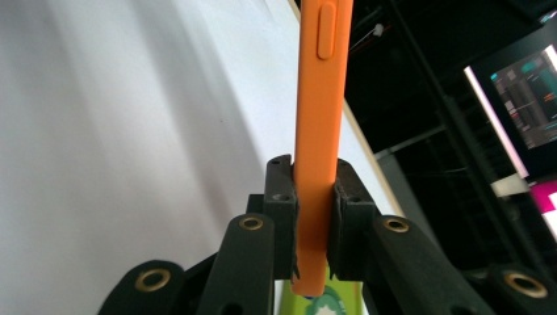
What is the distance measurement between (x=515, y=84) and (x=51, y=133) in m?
1.599

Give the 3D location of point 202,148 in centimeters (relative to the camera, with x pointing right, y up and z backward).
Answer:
(-4.6, 0.6, -17.7)

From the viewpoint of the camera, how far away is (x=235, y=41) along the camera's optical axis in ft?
0.855

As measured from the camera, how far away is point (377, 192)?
1.215 feet

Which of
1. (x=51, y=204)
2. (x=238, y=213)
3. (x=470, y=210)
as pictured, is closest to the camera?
(x=51, y=204)

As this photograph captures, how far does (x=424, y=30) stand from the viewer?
134.8 cm

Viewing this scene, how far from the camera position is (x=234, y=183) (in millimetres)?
185

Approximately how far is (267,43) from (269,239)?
281 mm

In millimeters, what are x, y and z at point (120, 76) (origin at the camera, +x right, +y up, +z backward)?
(-85, 44, -154)

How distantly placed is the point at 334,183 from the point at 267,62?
23.1cm

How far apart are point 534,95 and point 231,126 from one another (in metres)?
1.525

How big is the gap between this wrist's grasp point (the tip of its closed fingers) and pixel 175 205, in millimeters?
72

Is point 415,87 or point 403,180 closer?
point 415,87

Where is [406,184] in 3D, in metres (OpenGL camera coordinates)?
(0.770, -0.155, -1.696)

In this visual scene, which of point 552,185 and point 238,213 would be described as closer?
point 238,213

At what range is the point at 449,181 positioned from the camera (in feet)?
5.080

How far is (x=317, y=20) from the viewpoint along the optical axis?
2.82 inches

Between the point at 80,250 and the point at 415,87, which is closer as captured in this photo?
the point at 80,250

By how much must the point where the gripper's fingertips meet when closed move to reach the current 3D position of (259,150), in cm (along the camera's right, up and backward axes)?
(-2.3, 1.4, -10.7)

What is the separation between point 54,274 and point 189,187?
2.76 inches

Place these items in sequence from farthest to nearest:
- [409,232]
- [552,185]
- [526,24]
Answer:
1. [552,185]
2. [526,24]
3. [409,232]

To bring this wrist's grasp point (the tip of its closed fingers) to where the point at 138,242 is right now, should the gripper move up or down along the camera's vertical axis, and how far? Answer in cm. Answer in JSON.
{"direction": "down", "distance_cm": 2.9}

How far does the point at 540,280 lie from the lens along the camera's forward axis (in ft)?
0.175

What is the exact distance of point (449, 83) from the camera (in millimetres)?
1342

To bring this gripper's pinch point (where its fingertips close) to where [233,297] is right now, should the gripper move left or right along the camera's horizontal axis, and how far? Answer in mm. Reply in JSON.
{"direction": "left", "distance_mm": 16}

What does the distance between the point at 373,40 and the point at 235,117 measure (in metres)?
1.618

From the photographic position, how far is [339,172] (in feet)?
0.306
